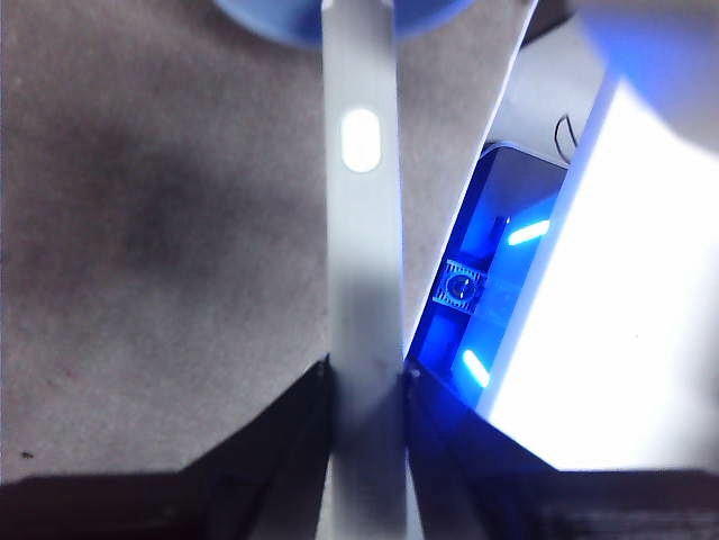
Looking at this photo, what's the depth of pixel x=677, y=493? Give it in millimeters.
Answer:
54
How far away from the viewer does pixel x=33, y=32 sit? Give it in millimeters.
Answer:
239
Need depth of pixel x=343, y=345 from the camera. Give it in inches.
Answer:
4.4
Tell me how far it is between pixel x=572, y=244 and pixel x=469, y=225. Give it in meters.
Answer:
0.675
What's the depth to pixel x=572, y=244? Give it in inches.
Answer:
10.0
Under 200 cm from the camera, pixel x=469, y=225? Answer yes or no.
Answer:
Yes
